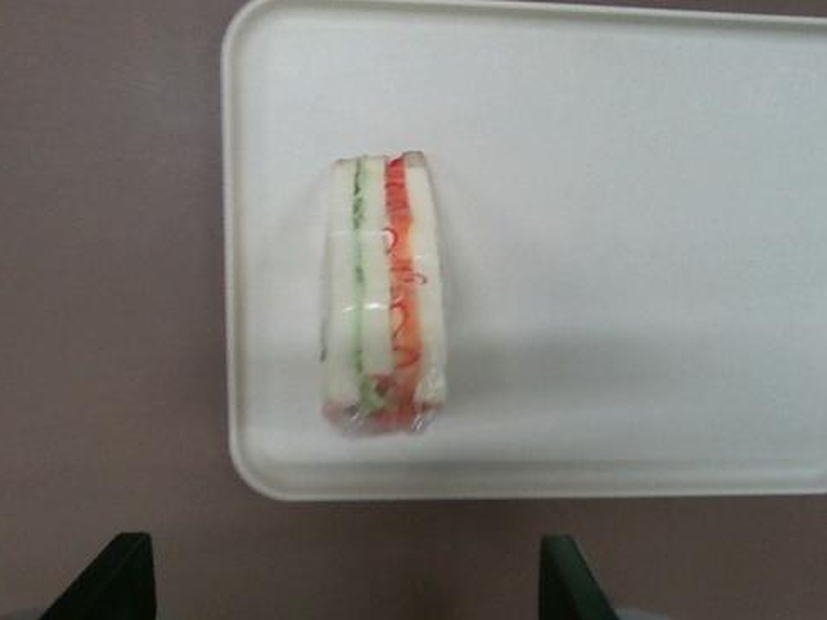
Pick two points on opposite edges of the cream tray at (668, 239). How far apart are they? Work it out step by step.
True size ≈ 26.9 cm
Edges: (580, 5), (580, 497)
Size in the image = 497 − 5 = 492 px
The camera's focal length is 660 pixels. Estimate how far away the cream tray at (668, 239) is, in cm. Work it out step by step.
Depth = focal length × true size / size in the image = 660 × 26.9 / 492 = 36.1 cm
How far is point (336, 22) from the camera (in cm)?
33.0
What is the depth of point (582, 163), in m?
0.352
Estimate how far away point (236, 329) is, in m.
0.355
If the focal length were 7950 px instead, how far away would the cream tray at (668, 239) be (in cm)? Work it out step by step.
Depth = focal length × true size / size in the image = 7950 × 26.9 / 492 = 434.7 cm
